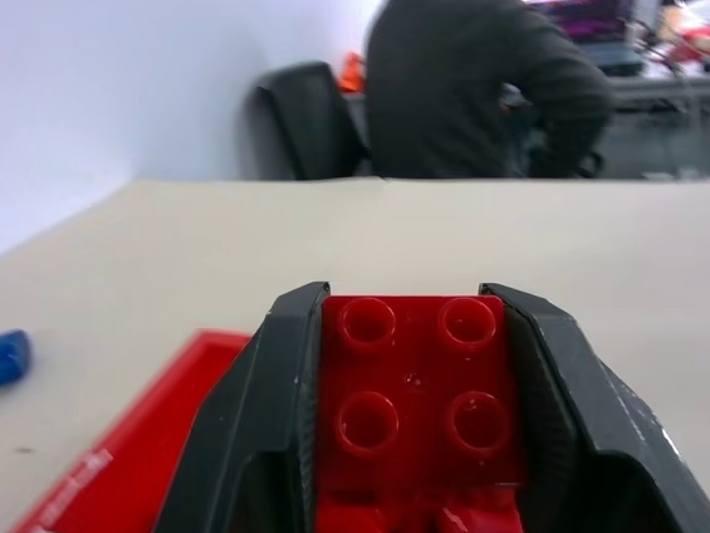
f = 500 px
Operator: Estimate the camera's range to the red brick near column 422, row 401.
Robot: 3.0 inches from the camera.
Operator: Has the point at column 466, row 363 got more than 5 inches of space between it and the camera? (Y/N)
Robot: N
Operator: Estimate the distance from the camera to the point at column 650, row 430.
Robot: The point at column 650, row 430 sits about 2.3 inches away.
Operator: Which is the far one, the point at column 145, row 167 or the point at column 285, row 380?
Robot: The point at column 145, row 167, I'd say.
